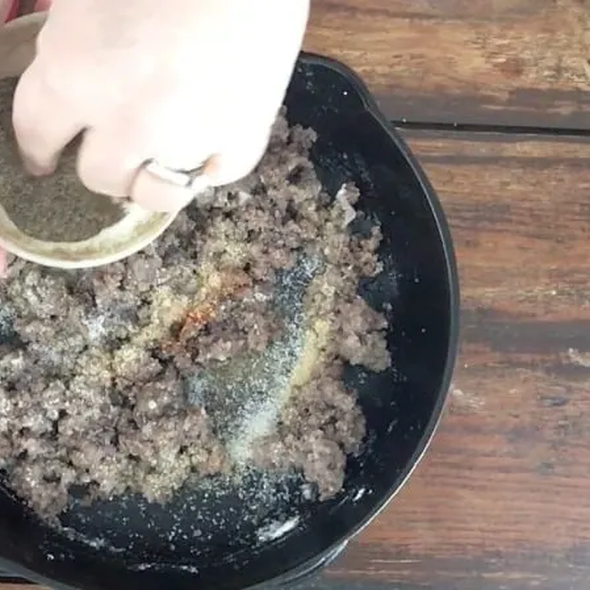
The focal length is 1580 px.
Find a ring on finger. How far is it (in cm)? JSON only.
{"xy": [181, 176], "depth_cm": 48.2}
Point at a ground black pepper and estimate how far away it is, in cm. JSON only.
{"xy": [33, 193], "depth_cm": 63.1}
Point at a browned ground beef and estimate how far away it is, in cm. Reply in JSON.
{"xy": [171, 338], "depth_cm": 69.7}
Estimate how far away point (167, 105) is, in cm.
45.5
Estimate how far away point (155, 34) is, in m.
0.442
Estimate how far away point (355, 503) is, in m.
0.686
